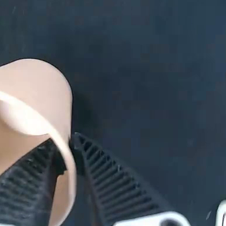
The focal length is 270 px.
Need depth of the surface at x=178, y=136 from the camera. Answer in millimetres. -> Approximately 233 mm.
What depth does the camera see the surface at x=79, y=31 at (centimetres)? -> Approximately 20.5 cm.
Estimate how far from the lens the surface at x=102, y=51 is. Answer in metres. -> Approximately 0.211 m.
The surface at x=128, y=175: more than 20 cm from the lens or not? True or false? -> False.
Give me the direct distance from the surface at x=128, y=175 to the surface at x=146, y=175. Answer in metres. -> Approximately 0.126 m.
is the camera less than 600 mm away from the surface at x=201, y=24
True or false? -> True.
